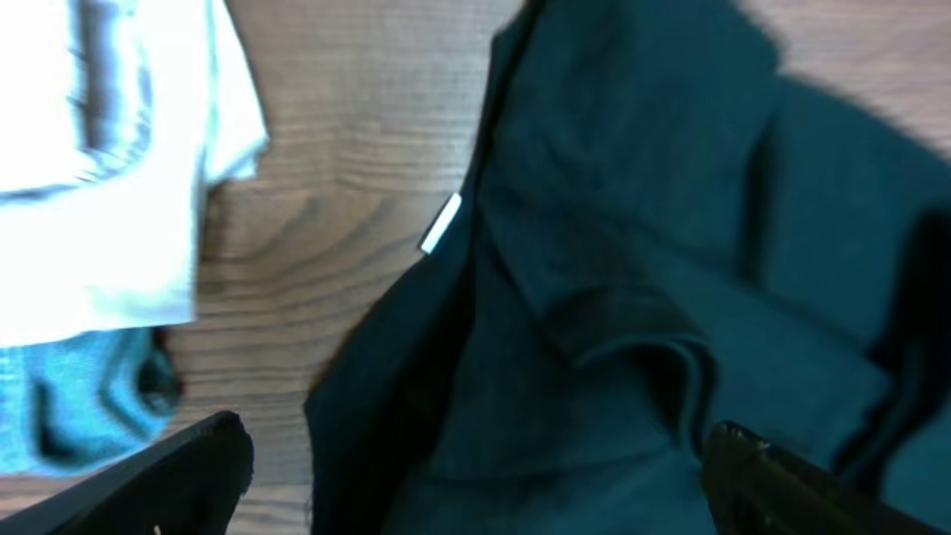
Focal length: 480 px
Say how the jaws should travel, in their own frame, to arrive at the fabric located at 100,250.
118 mm to the left, 11 mm up and 67 mm forward
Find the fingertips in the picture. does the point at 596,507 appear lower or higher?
lower
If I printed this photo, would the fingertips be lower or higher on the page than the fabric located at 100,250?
lower
